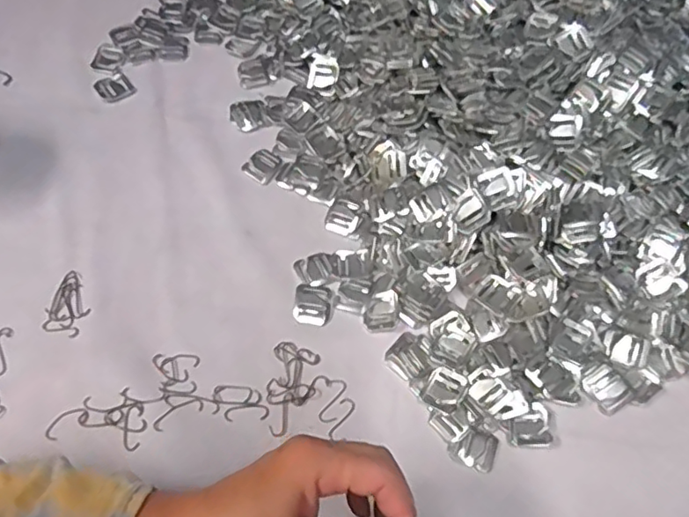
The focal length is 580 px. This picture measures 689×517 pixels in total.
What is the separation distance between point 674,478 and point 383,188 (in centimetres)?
32.4

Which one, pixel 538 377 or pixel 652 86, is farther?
pixel 652 86

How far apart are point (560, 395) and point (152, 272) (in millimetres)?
355

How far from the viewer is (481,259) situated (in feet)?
1.630

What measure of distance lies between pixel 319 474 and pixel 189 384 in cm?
21.1

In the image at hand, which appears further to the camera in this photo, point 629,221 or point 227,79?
point 227,79

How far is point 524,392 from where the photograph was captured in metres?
0.451

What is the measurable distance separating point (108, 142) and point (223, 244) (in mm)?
165

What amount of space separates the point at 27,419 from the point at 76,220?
0.185 meters

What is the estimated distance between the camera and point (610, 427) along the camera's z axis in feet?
1.469

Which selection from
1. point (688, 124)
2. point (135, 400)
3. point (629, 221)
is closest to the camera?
point (135, 400)

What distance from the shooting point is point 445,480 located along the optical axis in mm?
425

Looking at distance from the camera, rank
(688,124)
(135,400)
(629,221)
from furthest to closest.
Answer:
(688,124)
(629,221)
(135,400)

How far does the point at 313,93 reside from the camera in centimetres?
59.4

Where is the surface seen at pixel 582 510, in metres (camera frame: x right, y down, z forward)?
(0.173, 0.184, 0.416)

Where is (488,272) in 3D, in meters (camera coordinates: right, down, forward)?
(0.121, 0.013, 0.496)

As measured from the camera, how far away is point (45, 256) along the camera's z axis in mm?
501

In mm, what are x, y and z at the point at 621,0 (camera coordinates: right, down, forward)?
(268, -248, 599)

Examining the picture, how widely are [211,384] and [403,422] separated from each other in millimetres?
154

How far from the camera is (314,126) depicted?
0.567 m

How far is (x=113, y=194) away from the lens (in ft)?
1.765

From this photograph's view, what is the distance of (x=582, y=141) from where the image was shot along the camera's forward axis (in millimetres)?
537

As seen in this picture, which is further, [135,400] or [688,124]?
[688,124]
